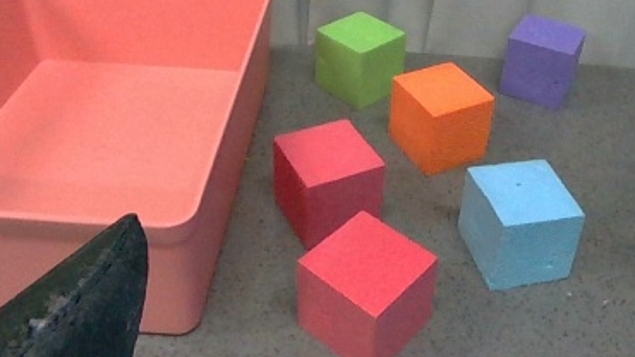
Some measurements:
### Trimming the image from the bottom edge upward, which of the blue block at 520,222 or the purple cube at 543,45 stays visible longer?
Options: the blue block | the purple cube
the purple cube

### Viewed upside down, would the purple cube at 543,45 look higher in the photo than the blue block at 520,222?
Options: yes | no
no

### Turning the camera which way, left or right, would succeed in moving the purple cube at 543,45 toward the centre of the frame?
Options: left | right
right

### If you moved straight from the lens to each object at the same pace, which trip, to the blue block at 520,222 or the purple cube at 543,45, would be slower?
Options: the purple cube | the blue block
the purple cube

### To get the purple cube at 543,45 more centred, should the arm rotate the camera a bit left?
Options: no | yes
no

